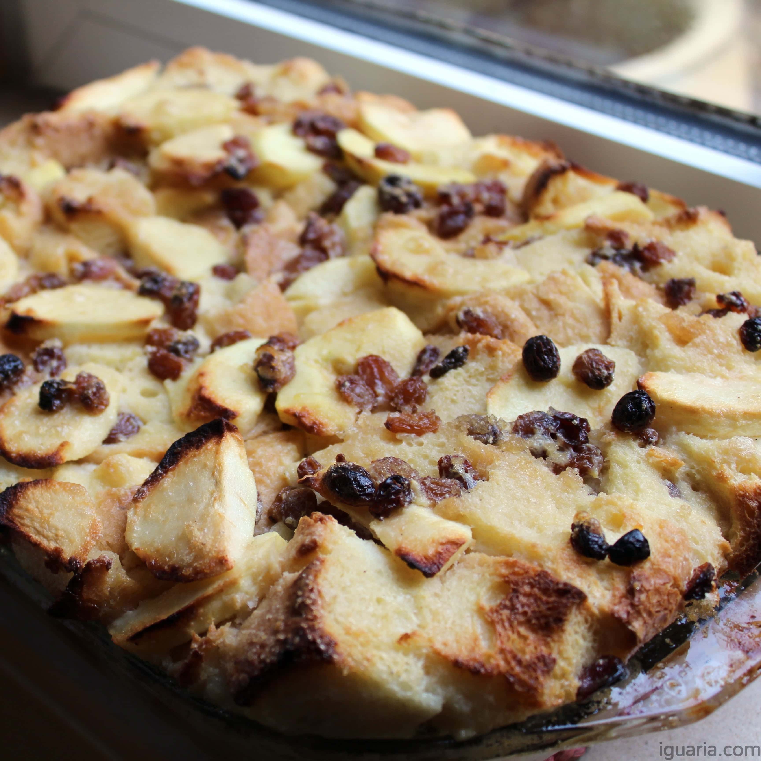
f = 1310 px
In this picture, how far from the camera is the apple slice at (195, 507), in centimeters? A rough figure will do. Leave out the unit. 29
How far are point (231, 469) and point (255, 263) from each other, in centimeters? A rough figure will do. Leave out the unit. 10
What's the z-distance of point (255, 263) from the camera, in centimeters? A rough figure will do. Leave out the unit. 37
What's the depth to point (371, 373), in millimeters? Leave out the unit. 321
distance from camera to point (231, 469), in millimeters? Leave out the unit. 291
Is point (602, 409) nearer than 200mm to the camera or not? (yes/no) no
